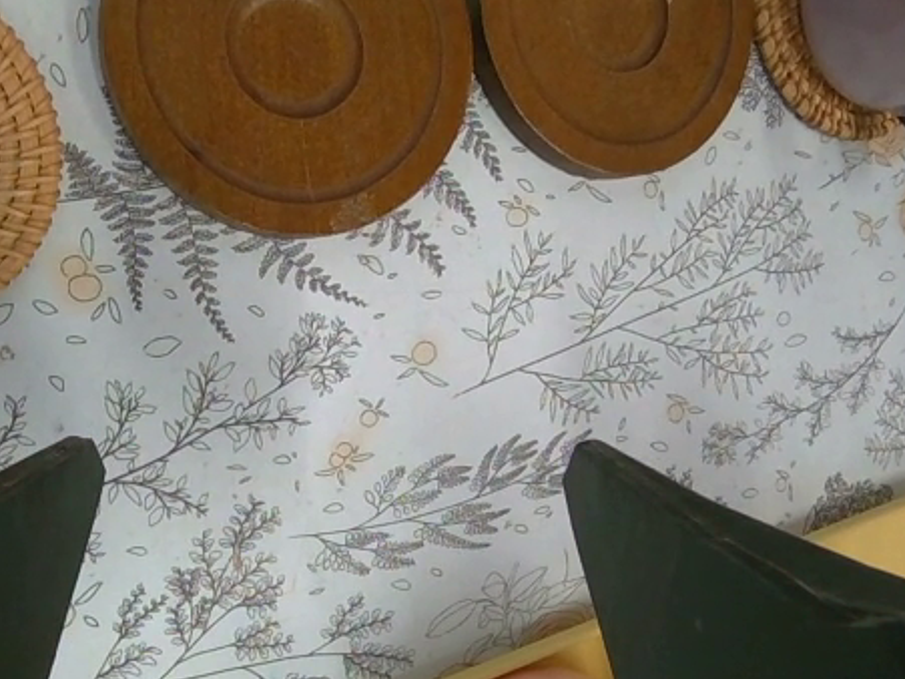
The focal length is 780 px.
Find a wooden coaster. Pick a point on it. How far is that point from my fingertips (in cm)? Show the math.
Where the fingertips would meet: pixel (330, 454), depth ≈ 14.9 cm
Wooden coaster: pixel (285, 29), depth ≈ 22.3 cm
Ahead = object depth - fingertip depth = 22.3 - 14.9 = 7.4 cm
Right of the fingertips ≈ -1.5 cm
Down from the fingertips ≈ -11.2 cm
Straight-line distance = sqrt(ahead^2 + right^2 + down^2) = sqrt(7.4^2 + (-1.5)^2 + (-11.2)^2) = 13.5 cm
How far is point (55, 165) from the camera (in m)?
0.204
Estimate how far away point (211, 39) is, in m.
0.214
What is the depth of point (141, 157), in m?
0.217
